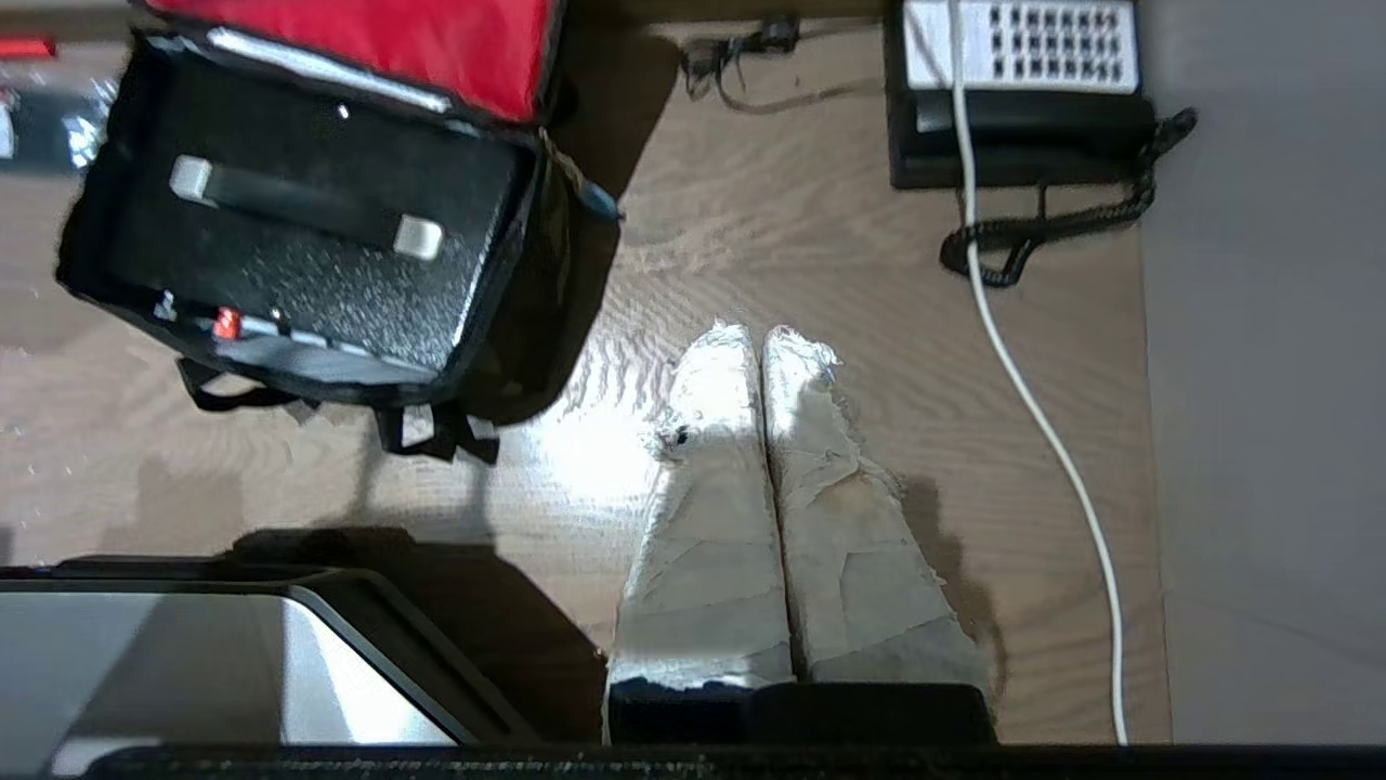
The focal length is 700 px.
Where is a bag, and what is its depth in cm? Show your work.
Location: (319, 223)
Endpoints: (102, 146), (569, 246)
Size in pixels = √((569 − 102)² + (246 − 146)²) = 478 px
Actual size ≈ 33.0 cm
Distance = focal length × actual size ÷ size in pixels = 700 × 33.0 ÷ 478 = 48.3 cm
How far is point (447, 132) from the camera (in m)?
0.490
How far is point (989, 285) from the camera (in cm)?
61.2
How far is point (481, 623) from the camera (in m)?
0.609
